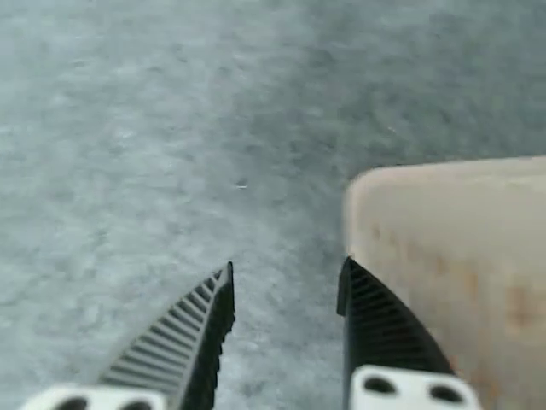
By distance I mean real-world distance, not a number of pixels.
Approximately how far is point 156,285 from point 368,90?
4.53 inches

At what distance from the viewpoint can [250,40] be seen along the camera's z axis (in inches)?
5.65

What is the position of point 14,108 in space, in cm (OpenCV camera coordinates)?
(-9.4, -3.5, 14.7)

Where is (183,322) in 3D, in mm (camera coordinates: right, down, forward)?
(-20, 30, 97)

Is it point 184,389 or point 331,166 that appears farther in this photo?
point 331,166

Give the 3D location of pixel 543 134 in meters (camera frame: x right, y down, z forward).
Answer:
(0.108, -0.025, 0.150)

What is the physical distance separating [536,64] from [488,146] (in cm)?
3.4

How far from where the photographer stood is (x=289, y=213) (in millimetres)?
158

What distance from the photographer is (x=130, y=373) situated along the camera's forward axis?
0.264ft

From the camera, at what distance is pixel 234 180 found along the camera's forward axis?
0.155 meters

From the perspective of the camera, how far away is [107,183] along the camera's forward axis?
0.151m

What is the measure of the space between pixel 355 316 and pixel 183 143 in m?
0.092

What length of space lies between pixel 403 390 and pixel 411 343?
18 mm

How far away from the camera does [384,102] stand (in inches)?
5.85

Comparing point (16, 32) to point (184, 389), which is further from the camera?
point (16, 32)

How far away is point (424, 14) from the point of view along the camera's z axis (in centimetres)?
14.2

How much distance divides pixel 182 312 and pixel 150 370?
0.067ft

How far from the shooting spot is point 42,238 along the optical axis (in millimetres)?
156

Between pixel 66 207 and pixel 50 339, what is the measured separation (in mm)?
58

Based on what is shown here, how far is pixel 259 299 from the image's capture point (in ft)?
0.543
